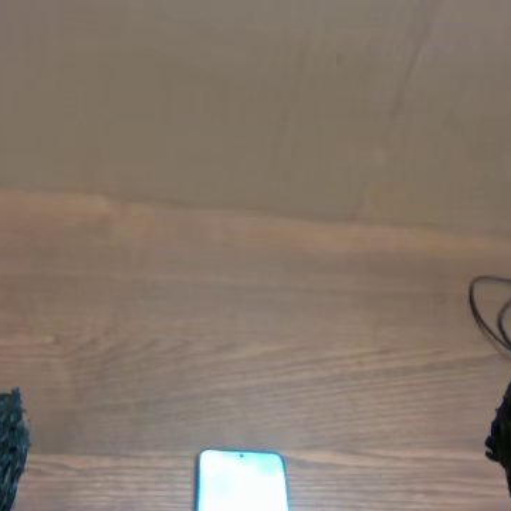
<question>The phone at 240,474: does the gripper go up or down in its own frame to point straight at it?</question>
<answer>down</answer>
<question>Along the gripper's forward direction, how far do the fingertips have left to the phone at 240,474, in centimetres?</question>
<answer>19.6</answer>
